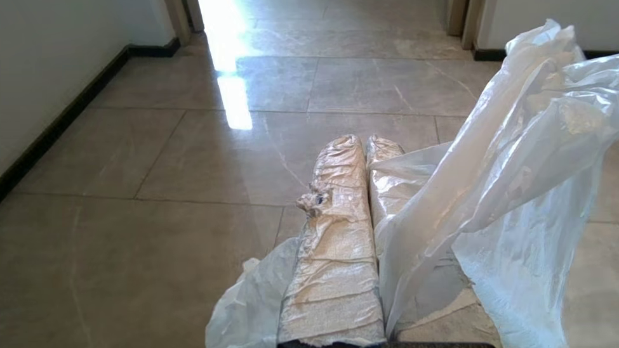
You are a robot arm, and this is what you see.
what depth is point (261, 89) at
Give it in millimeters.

Looks like 1454 mm.

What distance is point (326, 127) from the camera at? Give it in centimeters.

127 cm from the camera.

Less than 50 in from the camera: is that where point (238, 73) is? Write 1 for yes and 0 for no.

0

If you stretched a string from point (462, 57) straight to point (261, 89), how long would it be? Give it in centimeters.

About 77 cm.

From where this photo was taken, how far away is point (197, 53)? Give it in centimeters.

I'd estimate 168 cm.

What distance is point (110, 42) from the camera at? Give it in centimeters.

Its depth is about 156 cm.

